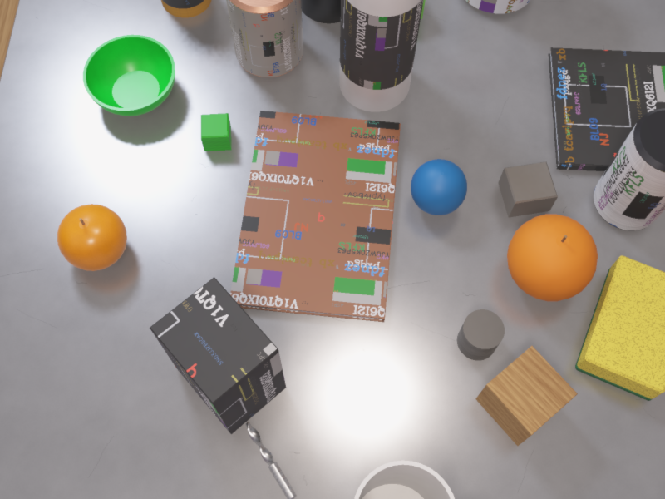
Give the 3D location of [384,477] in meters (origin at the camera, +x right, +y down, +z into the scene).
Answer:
(0.042, 0.183, 0.635)

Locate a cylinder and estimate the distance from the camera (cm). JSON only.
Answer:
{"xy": [480, 334], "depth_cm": 70.0}

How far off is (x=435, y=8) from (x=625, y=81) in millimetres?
222

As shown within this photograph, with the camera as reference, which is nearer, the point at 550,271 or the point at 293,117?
the point at 550,271

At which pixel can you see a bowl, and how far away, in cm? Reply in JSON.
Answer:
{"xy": [130, 75], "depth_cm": 84.9}

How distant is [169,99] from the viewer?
842mm

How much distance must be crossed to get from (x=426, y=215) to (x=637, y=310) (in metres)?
0.215

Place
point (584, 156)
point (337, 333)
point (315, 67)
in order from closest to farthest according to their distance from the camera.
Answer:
point (337, 333), point (584, 156), point (315, 67)

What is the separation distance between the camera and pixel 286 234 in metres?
0.768

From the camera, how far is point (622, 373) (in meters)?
0.691

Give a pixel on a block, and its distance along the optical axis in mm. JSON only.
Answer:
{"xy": [527, 189], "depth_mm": 763}

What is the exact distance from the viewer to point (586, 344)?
716 millimetres

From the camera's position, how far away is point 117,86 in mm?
843

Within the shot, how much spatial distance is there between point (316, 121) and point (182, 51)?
175 mm

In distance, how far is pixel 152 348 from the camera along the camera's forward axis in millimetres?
732

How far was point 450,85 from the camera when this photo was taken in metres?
0.851

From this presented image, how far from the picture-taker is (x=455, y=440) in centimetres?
70.0

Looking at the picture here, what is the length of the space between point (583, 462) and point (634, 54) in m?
0.440

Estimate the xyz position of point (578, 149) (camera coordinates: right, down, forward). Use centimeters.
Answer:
(25.0, -10.2, 80.6)

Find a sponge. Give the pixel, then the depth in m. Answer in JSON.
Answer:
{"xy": [628, 331], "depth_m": 0.706}

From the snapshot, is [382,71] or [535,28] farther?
[535,28]
